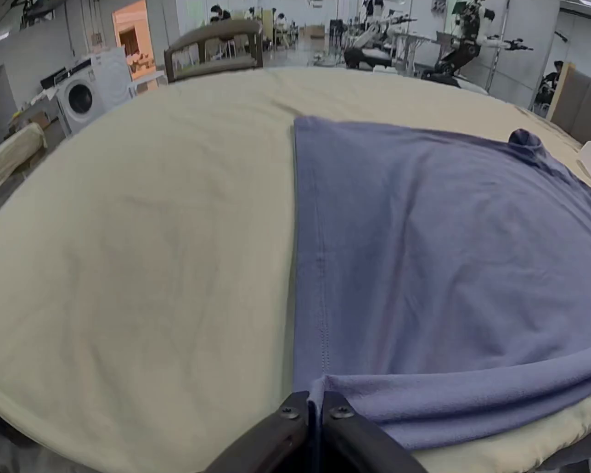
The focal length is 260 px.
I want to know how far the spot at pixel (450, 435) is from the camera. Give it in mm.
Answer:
approximately 101 mm
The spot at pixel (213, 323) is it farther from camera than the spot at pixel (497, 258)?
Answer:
no
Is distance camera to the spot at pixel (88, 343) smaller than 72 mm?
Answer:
no
